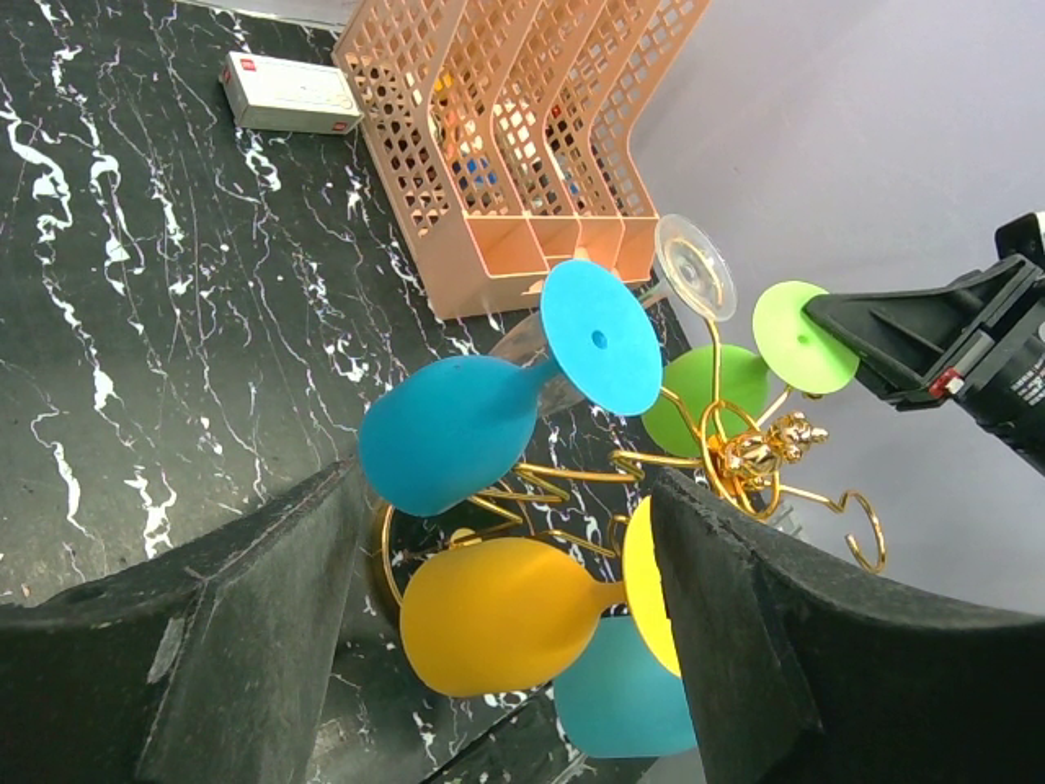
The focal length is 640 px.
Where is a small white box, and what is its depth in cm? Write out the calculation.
Position in the image: (273, 93)
Opposite edges: (224, 86), (358, 108)
Size in the image = sqrt((358 - 224)^2 + (108 - 86)^2) = 136 px
True size: about 12.0 cm
Distance = focal length * true size / size in the image = 640 * 12.0 / 136 = 56.5 cm
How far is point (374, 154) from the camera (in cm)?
65.5
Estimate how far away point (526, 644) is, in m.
0.29
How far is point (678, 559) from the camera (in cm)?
12.4
